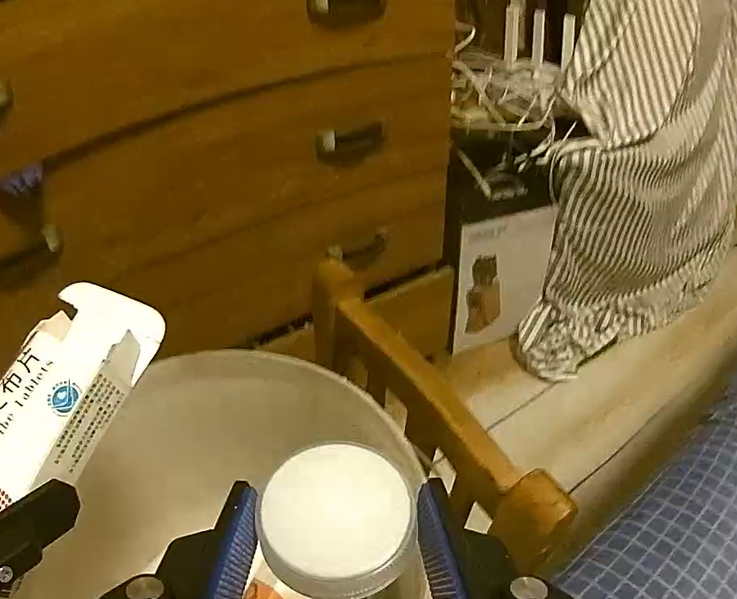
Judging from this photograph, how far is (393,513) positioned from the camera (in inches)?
4.40

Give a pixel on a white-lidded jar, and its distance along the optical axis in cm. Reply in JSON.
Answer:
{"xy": [333, 519], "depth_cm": 11.0}

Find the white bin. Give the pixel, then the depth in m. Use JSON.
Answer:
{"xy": [206, 428], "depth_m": 0.330}

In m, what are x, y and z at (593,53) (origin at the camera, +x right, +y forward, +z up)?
(0.477, 0.906, 0.534)

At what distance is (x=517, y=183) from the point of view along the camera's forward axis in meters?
0.87

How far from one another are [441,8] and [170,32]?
361 mm

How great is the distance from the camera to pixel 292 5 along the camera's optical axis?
0.50 meters

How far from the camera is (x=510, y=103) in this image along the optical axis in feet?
2.86

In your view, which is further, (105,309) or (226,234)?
(226,234)

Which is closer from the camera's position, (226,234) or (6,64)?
(6,64)

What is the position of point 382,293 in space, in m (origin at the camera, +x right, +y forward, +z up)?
(0.023, 0.846, 0.010)

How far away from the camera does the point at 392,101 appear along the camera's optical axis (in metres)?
0.66

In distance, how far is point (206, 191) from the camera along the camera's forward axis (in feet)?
1.90

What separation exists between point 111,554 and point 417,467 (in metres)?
0.24

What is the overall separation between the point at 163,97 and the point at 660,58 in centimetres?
99.4

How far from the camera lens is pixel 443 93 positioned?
69.3 centimetres

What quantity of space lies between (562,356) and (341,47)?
2.466 feet

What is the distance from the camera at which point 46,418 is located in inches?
5.40

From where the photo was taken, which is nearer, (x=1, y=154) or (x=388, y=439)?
(x=388, y=439)
